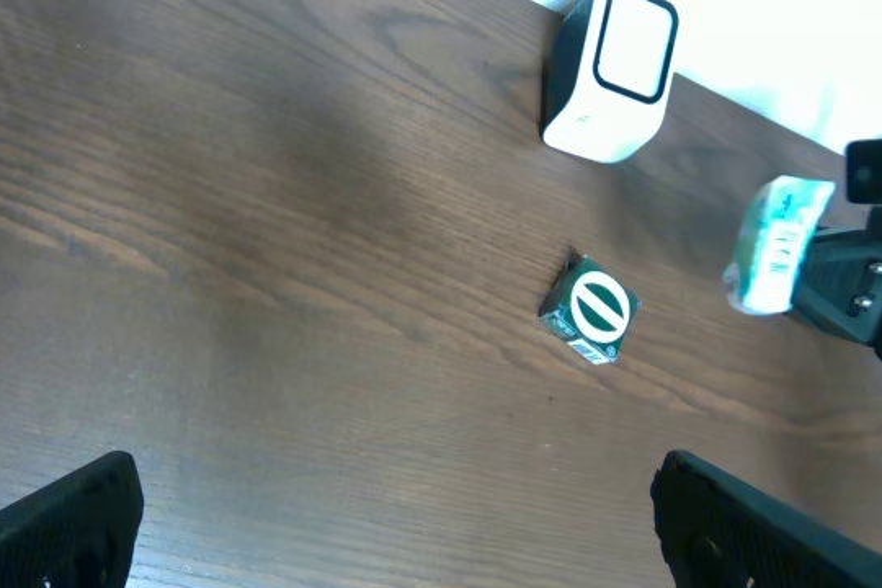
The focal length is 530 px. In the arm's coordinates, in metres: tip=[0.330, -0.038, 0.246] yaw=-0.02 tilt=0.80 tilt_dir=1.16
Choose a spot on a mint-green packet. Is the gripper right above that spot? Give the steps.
Mint-green packet: pixel (778, 226)
Spot straight below the gripper: (238, 452)
Error right in the image ≈ 0.256 m
Error up in the image ≈ 0.121 m
Image right, in the arm's axes = (cos(yaw), sin(yaw)) = (cos(-0.02), sin(-0.02)) = (1.000, -0.020)
Image up, in the arm's axes = (-sin(yaw), cos(yaw)) = (0.020, 1.000)
Move = error right × image right + error up × image up = 0.256 × (1.000, -0.020) + 0.121 × (0.020, 1.000) = (0.258, 0.116) m
Goal = tip + move = (0.330, -0.038) + (0.258, 0.116) = (0.588, 0.078) m
Distance to move = √(0.258² + 0.116²) = 0.283 m
Lined up (within 0.02 m)? 0.283 ≥ 0.02, so no
